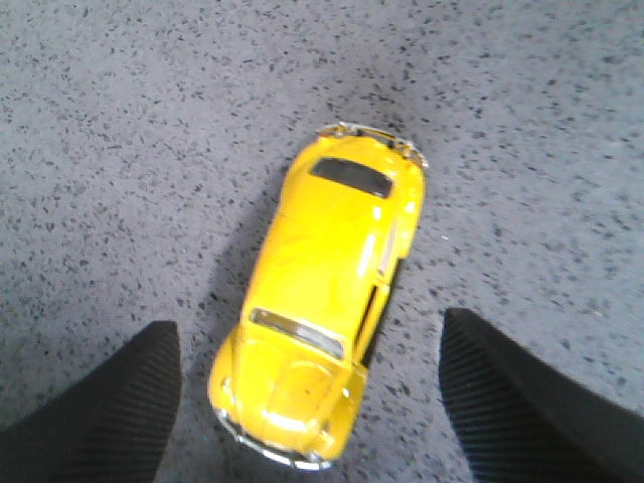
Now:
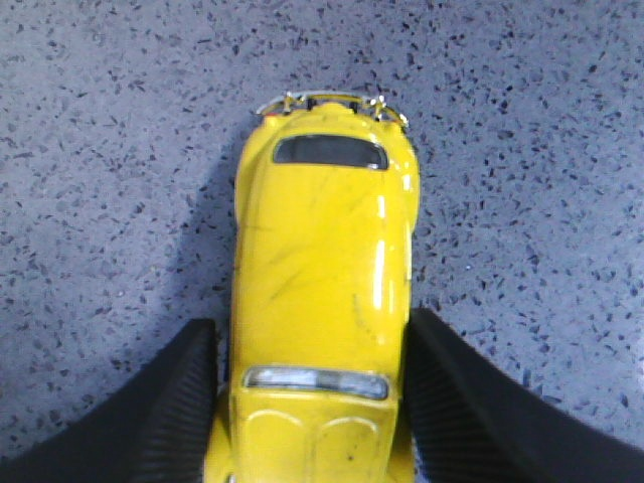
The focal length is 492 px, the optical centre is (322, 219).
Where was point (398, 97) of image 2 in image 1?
[396, 104]
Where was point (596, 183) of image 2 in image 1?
[550, 174]
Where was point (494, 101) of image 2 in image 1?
[471, 108]
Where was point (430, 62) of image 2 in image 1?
[421, 78]
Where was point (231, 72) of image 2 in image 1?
[268, 85]
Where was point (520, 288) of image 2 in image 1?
[486, 254]
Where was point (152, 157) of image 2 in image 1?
[208, 149]
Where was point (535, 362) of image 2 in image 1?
[497, 312]
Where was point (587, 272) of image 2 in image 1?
[539, 243]
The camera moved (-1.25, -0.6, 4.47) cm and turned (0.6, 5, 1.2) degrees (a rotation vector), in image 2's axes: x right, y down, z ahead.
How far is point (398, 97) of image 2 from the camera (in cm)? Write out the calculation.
Same point in image 1: (396, 104)
Lens distortion: small
Without the rotation = (396, 104) rotated by (-0.6, -5, -1.2) degrees = (350, 109)
Disparity in x = 350 - 398 = -48 px
Pixels from centre = 350 - 322 = 28 px
Depth = (focal length · move right - pixels from centre · move ahead) / disparity = (492 · (-1.25) - 28 · 4.47) / (-48) = (-615 - 125.16) / (-48) = -740.16 / (-48) = 15.4 cm
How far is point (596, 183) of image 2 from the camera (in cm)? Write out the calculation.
Same point in image 1: (550, 174)
Lens distortion: small
Without the rotation = (550, 174) rotated by (-0.6, -5, -1.2) degrees = (499, 177)
Disparity in x = 499 - 596 = -97 px
Pixels from centre = 499 - 322 = 177 px
Depth = (focal length · move right - pixels from centre · move ahead) / disparity = (492 · (-1.25) - 177 · 4.47) / (-97) = (-615 - 791.19) / (-97) = -1406.19 / (-97) = 14.5 cm
